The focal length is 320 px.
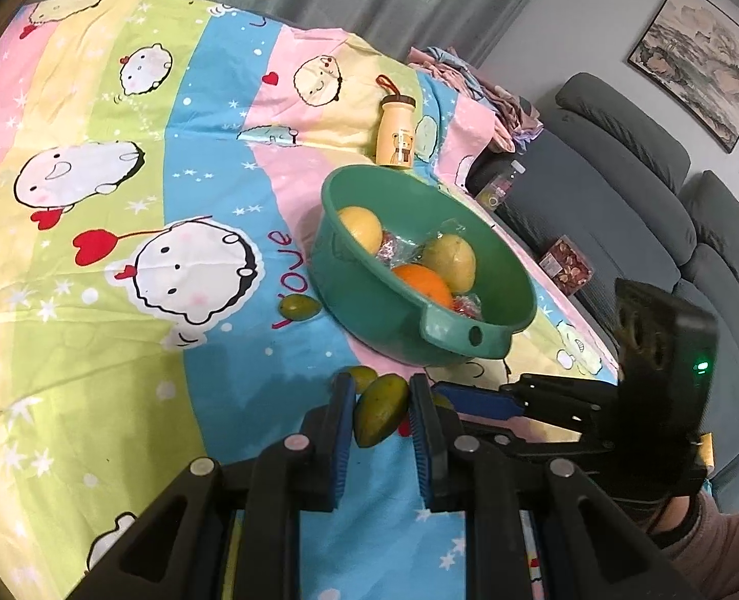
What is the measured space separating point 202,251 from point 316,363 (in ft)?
0.41

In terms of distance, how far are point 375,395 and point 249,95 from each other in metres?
0.46

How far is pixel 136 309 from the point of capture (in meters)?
0.16

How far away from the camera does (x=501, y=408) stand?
17.4 cm

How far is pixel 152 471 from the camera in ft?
0.36

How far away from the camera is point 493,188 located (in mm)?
754

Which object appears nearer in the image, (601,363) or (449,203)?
(449,203)

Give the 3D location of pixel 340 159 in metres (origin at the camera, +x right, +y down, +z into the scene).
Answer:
(-0.048, -0.223, 0.465)

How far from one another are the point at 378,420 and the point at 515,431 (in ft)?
0.57

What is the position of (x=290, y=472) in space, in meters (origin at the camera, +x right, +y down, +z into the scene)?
(-0.020, 0.043, 0.068)

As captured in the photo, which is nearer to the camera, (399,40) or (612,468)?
(612,468)

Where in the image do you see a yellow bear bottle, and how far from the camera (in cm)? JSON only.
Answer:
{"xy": [396, 131], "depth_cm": 49.1}

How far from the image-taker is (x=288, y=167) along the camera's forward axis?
1.192ft

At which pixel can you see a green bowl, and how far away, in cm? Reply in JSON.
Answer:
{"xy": [385, 308], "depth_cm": 19.0}

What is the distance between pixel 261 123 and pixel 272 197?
20.4 cm

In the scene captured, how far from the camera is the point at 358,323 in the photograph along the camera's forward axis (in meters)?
0.21

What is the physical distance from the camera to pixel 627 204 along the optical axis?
27.23 inches

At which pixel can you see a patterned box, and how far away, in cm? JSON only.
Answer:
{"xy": [564, 264], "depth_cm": 64.5}

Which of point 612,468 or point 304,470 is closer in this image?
point 304,470

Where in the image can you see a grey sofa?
(667, 236)

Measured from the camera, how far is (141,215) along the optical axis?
0.684 feet
